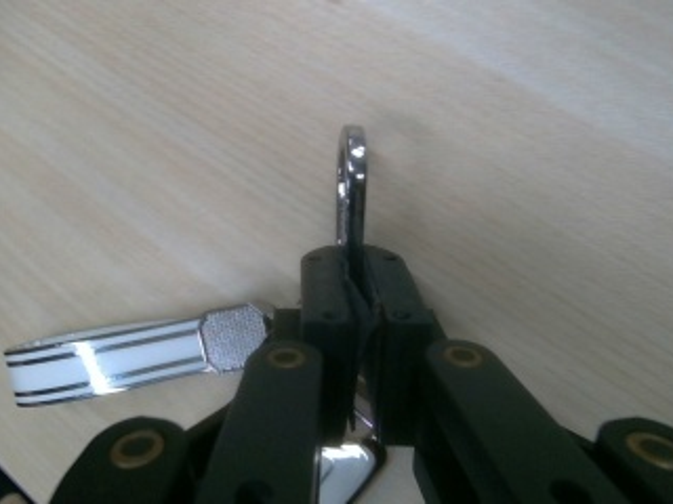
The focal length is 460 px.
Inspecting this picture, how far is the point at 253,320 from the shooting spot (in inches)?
4.94

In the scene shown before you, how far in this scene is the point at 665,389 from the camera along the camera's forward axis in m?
0.102

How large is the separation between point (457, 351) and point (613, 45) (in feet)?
0.244

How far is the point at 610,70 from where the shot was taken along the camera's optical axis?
99mm

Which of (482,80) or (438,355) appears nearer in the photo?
(438,355)

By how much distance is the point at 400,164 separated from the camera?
0.112m

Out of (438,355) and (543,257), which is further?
(543,257)

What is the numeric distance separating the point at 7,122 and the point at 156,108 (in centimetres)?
5.9

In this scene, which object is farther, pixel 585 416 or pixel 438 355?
pixel 585 416

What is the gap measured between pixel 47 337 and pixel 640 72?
0.179 meters

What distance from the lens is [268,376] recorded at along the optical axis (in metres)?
0.065

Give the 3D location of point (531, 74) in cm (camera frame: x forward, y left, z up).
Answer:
(10.3, -4.2, 3.9)

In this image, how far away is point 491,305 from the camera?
0.110m

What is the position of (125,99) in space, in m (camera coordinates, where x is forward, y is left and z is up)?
(0.130, 0.062, 0.045)

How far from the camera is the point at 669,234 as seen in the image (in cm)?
9.9

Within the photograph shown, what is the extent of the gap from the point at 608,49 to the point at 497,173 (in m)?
0.033

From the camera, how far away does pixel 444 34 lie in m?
0.106

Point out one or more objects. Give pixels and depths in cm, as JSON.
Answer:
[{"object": "silver carabiner", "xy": [350, 179], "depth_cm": 10.1}, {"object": "flat silver tag", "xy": [114, 355], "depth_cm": 13.7}]
